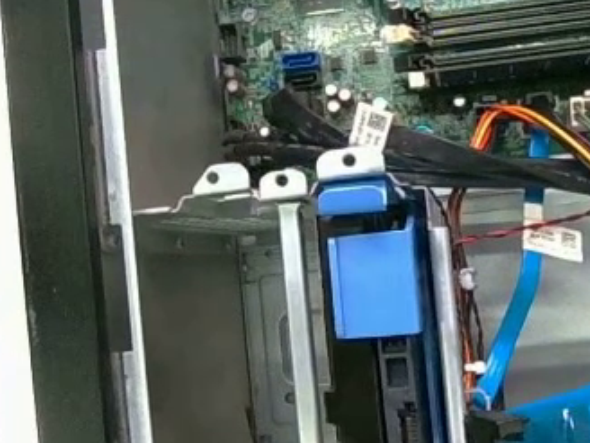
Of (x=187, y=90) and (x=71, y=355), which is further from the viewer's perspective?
(x=187, y=90)

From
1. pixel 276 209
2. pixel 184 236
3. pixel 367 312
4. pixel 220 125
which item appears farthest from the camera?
pixel 220 125

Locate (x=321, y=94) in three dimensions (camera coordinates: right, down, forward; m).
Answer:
(0.012, -0.057, 0.327)

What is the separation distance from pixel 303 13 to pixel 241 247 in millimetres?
112

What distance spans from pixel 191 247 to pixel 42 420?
0.114 meters

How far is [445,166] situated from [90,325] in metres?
0.134

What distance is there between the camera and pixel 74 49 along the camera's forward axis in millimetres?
185

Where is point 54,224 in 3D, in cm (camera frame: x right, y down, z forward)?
(-5.8, 0.1, 18.2)

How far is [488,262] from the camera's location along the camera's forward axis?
1.067 ft

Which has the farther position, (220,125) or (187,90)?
(220,125)

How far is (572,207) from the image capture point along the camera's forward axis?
0.262 meters

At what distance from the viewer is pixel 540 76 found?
0.980ft

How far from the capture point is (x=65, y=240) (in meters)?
0.182

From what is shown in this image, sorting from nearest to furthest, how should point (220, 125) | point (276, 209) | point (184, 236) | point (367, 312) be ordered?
point (367, 312), point (276, 209), point (184, 236), point (220, 125)

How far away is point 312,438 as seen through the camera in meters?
0.185

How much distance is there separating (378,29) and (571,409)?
198 millimetres

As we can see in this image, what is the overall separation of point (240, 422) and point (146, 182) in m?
0.132

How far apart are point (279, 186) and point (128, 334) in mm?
53

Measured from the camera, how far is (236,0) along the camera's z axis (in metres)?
0.341

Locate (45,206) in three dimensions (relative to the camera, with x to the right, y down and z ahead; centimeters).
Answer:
(-6.1, -0.4, 18.3)

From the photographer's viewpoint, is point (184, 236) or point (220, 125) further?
point (220, 125)

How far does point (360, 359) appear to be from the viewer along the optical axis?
18.4 cm

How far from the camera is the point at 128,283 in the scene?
0.184 m
